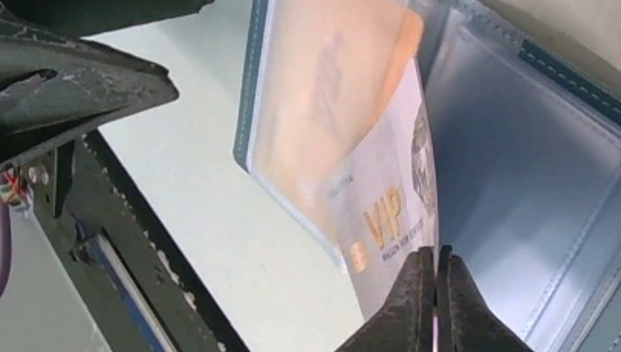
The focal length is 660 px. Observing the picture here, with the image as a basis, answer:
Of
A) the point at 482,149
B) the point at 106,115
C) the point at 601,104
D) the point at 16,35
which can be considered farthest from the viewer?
the point at 106,115

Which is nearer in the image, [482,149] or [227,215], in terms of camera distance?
[482,149]

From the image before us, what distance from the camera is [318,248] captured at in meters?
0.242

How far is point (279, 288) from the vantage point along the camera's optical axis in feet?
0.890

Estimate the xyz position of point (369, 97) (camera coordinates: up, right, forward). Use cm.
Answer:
(2.2, 1.7, 18.5)

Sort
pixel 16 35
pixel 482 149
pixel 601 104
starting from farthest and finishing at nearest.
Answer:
pixel 16 35 > pixel 482 149 > pixel 601 104

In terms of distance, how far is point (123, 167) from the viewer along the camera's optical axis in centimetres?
37.8

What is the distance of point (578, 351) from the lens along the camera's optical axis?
0.147 m

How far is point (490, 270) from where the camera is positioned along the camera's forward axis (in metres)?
0.162

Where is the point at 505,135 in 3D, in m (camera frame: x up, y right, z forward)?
(0.010, 0.046, 0.150)

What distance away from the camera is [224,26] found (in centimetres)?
26.1

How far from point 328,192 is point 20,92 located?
10.4 cm

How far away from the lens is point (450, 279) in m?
0.120

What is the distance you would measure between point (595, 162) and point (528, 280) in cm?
3.6

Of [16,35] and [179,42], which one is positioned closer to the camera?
[16,35]

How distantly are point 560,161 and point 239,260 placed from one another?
0.589ft

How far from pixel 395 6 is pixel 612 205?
7.6 centimetres

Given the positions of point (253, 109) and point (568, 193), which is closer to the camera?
point (568, 193)

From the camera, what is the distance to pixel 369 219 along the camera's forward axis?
0.192m

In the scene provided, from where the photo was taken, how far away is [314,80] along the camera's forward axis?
20.2 centimetres

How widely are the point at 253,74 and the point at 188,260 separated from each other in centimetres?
13.1

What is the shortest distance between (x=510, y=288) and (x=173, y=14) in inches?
6.63

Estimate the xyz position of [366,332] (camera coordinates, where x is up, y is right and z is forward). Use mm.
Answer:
(-23, 8, 98)
